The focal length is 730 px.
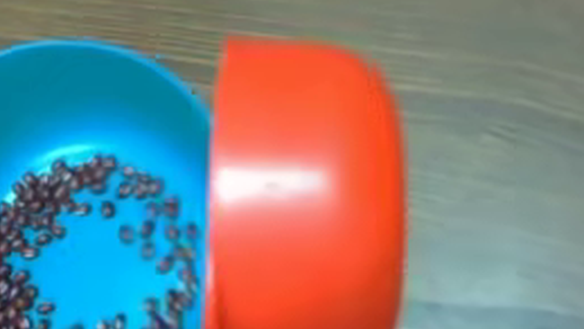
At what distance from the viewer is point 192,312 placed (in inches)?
12.24

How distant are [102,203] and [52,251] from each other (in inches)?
1.27

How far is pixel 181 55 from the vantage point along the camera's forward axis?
0.41 metres

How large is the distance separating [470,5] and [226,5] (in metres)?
0.13

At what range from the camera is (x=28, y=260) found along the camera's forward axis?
1.079 ft

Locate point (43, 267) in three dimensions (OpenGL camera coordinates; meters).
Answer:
(-0.115, -0.047, -0.328)

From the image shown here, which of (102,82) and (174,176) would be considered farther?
(174,176)

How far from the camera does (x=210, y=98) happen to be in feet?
1.29

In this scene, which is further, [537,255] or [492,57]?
[492,57]

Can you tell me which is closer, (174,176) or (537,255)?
(174,176)

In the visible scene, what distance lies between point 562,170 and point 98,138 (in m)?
0.22

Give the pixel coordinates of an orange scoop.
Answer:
(301, 221)

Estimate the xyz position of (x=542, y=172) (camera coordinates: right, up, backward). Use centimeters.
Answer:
(11.8, -0.4, -36.2)

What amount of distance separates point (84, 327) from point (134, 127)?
0.09 meters

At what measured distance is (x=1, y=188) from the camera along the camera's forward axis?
13.12 inches

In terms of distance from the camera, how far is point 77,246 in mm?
330

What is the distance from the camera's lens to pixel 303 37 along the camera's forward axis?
15.82 inches

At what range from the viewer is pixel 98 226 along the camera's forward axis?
0.33 m
